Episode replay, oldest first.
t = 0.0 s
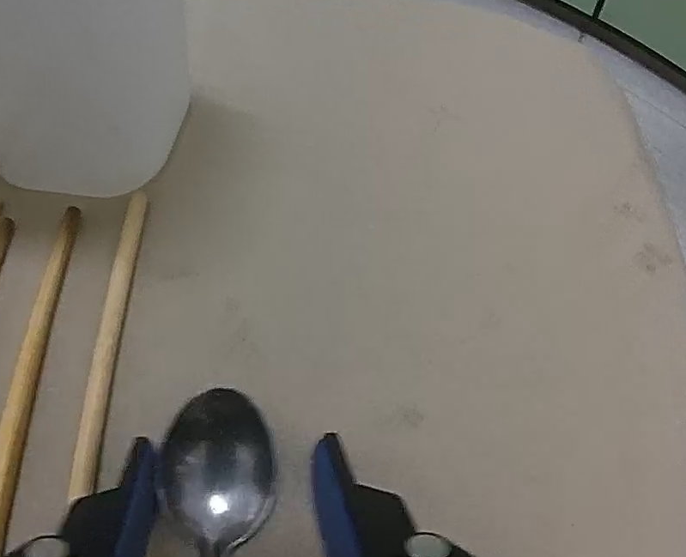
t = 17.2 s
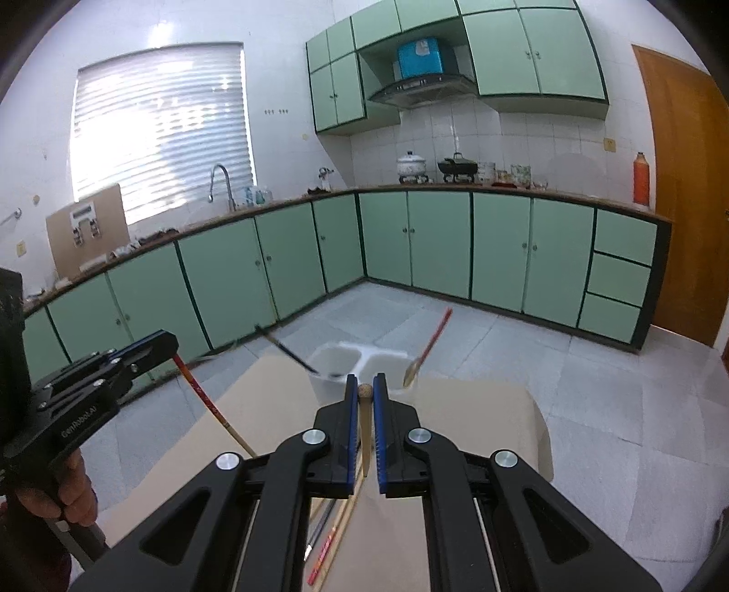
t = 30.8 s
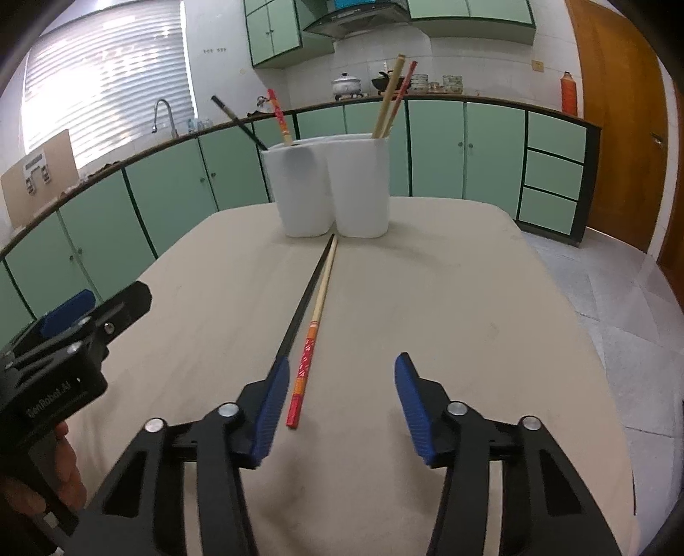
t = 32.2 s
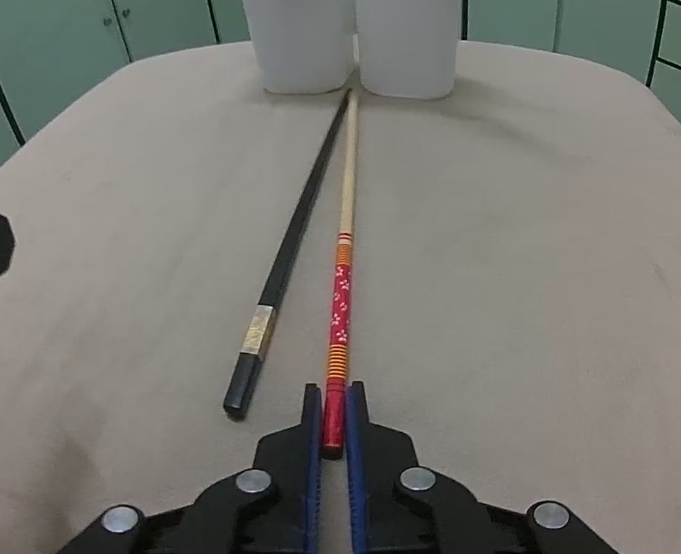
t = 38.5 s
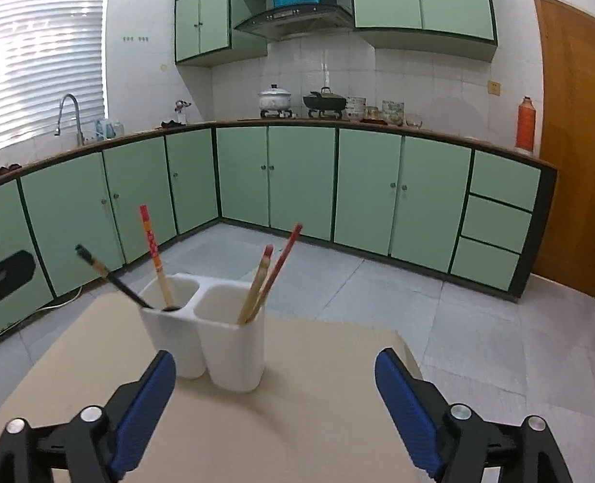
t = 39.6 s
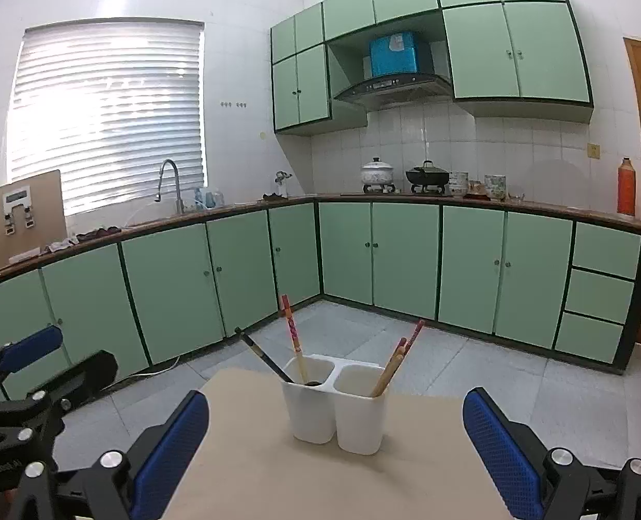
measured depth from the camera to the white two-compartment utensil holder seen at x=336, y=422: 40.4 cm
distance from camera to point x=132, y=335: 139.8 cm
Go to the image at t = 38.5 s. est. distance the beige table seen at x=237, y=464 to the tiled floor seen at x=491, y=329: 135.7 cm
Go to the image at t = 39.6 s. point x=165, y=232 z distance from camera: 147.9 cm
